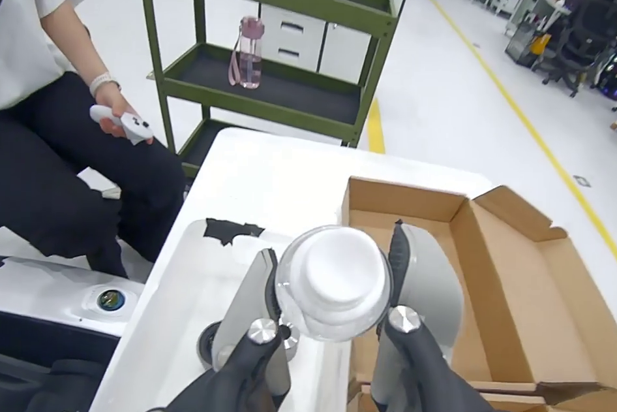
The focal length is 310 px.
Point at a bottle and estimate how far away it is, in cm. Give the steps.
Location: (246, 61)
Edge pixels: (243, 86), (250, 16)
Apparent span = sqrt((250 - 243)^2 + (86 - 16)^2) = 70 px
Actual span: about 21.8 cm
Depth = focal length * actual span / apparent span = 310 * 21.8 / 70 = 96.5 cm
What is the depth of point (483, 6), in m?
4.78
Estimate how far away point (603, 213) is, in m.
1.90
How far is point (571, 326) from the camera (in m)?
0.49
